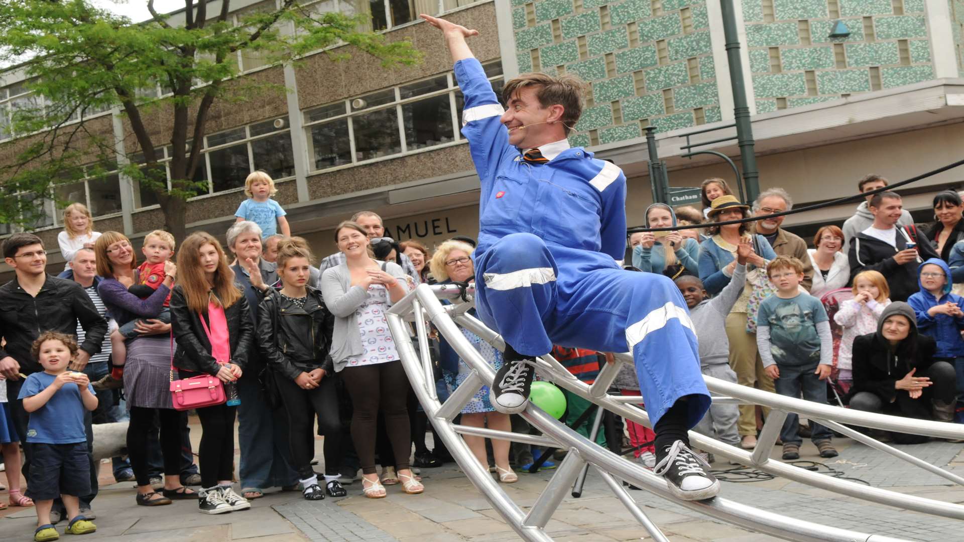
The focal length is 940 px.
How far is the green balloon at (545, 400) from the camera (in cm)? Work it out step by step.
Endpoints: (531, 385), (566, 409)
Real size ≈ 29.8 cm
Size in pixels = √((566 − 531)² + (409 − 385)²) = 42 px
Distance from the camera = focal length × real size ÷ size in pixels = 940 × 29.8 ÷ 42 = 667.0 cm
